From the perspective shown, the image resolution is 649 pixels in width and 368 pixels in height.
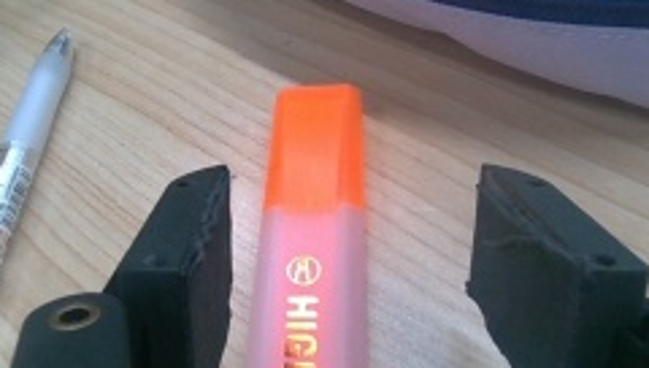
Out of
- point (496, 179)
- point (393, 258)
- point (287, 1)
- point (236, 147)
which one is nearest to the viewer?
point (496, 179)

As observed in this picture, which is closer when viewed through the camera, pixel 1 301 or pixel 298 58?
pixel 1 301

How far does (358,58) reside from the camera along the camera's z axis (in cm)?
18.3

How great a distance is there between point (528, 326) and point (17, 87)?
179 mm

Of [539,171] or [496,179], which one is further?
[539,171]

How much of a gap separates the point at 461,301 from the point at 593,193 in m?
0.045

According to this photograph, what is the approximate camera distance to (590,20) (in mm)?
129

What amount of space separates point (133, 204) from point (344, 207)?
6.1cm

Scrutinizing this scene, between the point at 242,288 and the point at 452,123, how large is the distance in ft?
0.239

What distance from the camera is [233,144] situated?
0.167m

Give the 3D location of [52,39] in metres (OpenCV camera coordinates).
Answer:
(-0.090, -0.048, 0.191)

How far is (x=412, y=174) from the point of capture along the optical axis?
155 millimetres

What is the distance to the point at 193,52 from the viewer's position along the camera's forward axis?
0.633 ft

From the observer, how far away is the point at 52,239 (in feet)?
0.506

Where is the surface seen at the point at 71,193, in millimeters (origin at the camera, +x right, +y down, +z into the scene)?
(-71, 3, 163)

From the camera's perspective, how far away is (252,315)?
0.408 feet

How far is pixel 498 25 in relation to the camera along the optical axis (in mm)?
141

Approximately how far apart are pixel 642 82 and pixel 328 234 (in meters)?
0.082

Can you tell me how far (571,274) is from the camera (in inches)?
2.86

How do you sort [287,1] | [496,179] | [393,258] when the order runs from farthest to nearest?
[287,1]
[393,258]
[496,179]

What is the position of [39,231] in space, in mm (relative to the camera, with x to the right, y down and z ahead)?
(-77, 13, 156)

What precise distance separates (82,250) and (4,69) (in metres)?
0.089
